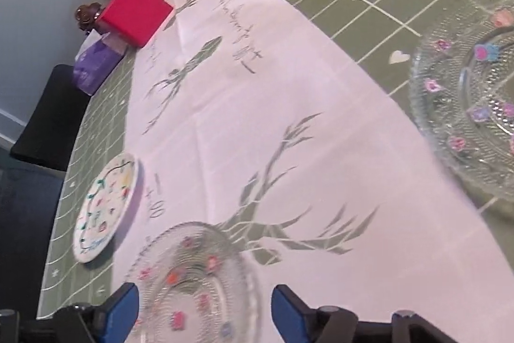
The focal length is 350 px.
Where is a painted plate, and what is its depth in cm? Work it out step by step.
Location: (110, 193)
Edge pixels: (81, 261), (127, 153)
Apparent size = √((127 - 81)² + (261 - 153)²) = 117 px
Actual size ≈ 14.5 cm
Distance = focal length · actual size / apparent size = 350 · 14.5 / 117 = 43.4 cm
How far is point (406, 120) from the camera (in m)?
0.17
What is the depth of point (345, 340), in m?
0.07
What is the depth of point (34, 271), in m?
0.54
